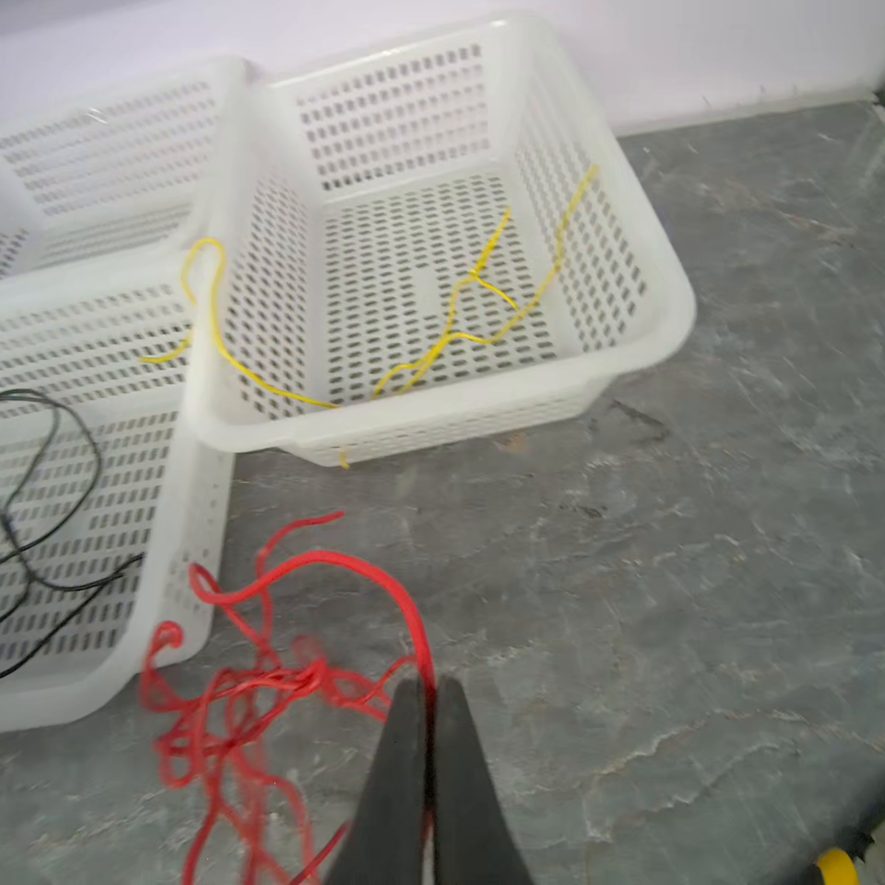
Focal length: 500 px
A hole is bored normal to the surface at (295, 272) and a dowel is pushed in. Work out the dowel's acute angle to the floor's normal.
72 deg.
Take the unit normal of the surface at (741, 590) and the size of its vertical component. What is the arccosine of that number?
0 deg.
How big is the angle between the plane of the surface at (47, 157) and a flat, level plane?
78 deg.
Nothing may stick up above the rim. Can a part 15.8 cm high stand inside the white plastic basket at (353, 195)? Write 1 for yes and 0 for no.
0
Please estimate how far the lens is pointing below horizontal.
60 deg.
